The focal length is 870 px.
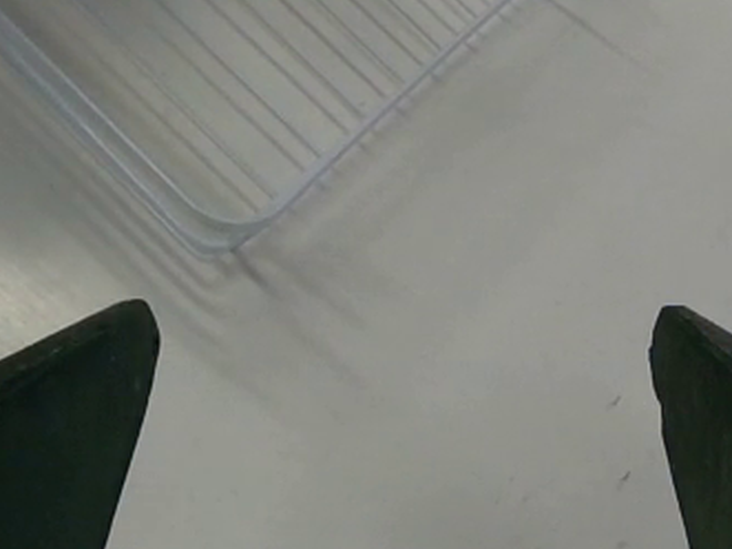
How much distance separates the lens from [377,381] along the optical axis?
0.40 meters

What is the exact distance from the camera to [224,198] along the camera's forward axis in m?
0.40

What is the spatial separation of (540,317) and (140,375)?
0.30 meters

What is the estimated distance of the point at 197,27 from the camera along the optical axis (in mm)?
422

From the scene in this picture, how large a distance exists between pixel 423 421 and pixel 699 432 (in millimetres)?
278

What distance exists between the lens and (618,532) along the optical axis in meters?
0.40

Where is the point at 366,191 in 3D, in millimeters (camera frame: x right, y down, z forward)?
(0, -40, 420)

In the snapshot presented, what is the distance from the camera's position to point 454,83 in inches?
17.71

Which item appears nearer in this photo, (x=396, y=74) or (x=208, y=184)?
(x=208, y=184)

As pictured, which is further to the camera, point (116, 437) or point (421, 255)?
point (421, 255)

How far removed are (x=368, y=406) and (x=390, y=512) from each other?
0.05 meters

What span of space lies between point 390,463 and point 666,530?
5.44 inches

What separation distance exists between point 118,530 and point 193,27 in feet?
0.75

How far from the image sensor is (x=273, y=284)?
39.6cm

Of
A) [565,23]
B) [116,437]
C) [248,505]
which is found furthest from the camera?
[565,23]

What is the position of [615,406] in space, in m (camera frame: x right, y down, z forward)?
(0.122, 0.064, 0.419)

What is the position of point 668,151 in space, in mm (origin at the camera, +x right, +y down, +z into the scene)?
(169, -69, 471)

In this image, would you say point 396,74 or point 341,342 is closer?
point 341,342

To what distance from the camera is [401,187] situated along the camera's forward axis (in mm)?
425

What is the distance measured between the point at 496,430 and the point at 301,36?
21.5cm

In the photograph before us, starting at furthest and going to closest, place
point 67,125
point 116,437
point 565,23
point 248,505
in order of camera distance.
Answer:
point 565,23, point 67,125, point 248,505, point 116,437

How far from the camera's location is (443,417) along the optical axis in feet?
1.30

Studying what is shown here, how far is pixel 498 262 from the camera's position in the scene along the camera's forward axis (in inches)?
16.77
